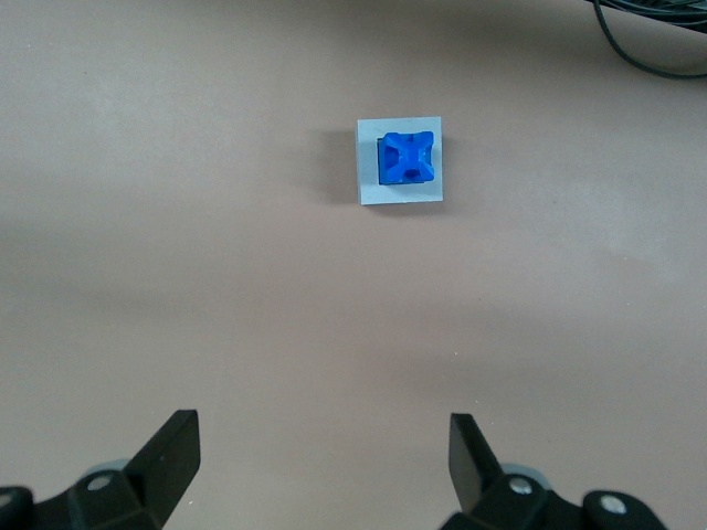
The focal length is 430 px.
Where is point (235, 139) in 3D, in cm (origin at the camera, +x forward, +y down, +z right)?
(52.6, -15.6, -15.2)

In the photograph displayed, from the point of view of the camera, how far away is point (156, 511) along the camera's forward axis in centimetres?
11.2

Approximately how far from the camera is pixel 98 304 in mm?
546

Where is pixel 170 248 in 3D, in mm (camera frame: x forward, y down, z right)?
(541, -21, -239)

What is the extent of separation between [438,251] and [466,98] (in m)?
0.196

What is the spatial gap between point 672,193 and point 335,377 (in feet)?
1.694

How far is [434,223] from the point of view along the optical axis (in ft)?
1.818

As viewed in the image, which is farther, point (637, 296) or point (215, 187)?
point (637, 296)

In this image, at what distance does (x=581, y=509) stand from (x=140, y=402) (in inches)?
23.50

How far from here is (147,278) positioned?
1.787 ft

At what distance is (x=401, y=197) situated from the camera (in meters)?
0.474

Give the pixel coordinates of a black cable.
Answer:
[644,66]

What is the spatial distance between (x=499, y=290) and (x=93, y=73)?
0.577 m

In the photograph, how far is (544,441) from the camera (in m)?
0.609

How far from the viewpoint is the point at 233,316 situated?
0.558 metres

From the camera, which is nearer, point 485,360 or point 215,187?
point 215,187

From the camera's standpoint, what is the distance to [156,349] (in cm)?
55.9
